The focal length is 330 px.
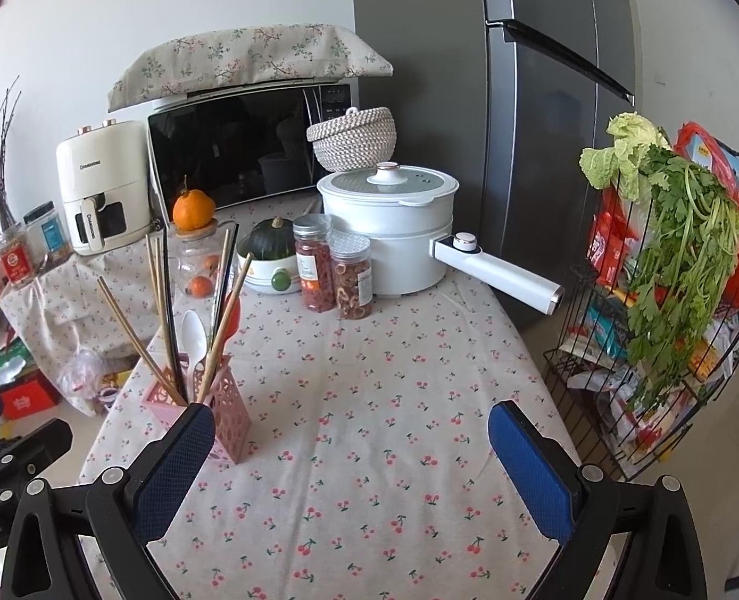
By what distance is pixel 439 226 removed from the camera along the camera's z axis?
493 millimetres

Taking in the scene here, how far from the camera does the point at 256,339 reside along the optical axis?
47.0cm

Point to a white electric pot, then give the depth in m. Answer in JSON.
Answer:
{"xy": [388, 227], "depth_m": 0.465}

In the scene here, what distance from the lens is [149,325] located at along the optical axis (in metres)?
0.661

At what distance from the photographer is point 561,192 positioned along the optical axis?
2.287 ft

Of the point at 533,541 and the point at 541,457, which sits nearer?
the point at 541,457

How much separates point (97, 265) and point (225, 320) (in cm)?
56.9

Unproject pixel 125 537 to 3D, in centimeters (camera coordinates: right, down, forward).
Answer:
(-4.9, 4.9, 3.9)

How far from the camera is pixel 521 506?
0.246 metres

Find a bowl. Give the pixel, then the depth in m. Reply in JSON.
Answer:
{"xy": [257, 274], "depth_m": 0.529}

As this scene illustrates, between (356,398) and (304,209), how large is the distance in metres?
0.539

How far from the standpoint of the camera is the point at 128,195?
56.0cm

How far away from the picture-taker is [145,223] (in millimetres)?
624

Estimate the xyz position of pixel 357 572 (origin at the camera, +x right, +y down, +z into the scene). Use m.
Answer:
(-0.007, 0.231, 0.208)

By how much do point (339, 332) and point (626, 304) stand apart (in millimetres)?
425

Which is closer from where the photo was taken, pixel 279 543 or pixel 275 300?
pixel 279 543

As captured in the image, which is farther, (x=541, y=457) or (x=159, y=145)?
(x=159, y=145)

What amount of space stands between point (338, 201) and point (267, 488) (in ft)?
1.275

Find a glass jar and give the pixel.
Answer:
(197, 263)

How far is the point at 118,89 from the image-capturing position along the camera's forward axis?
0.357 metres
